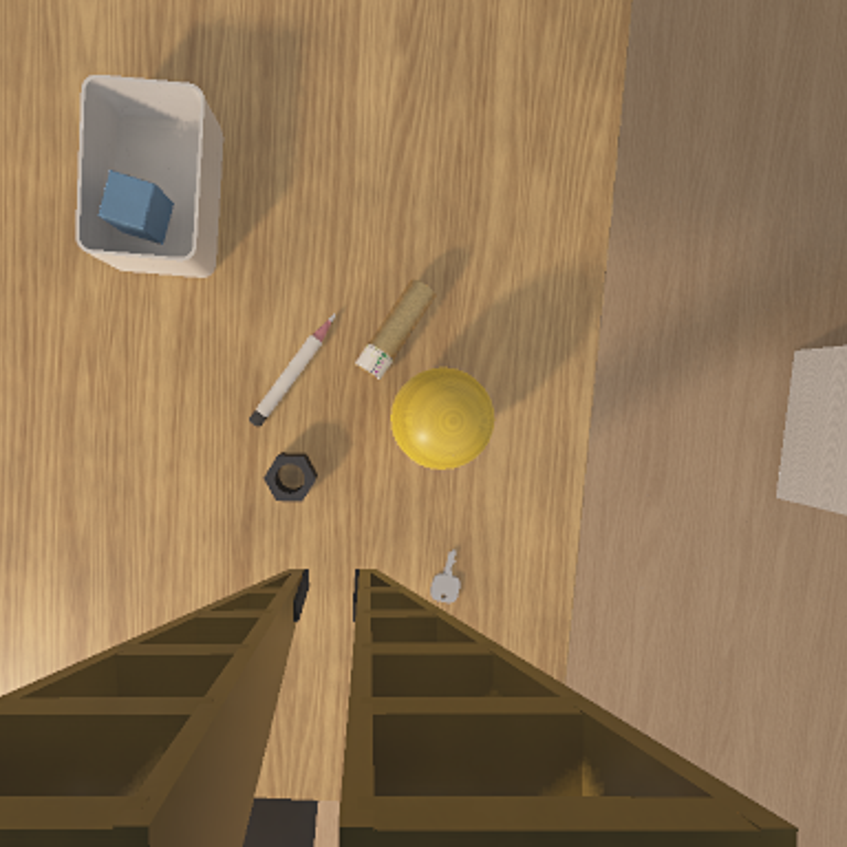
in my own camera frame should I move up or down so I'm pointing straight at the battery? Up.
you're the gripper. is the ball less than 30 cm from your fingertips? Yes.
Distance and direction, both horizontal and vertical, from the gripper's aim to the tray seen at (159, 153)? 14 cm to the left and 22 cm up.
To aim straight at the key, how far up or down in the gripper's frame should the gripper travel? 9 cm down.
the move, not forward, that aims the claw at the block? 14 cm to the left and 17 cm up.
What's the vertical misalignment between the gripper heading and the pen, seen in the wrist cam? 6 cm up.
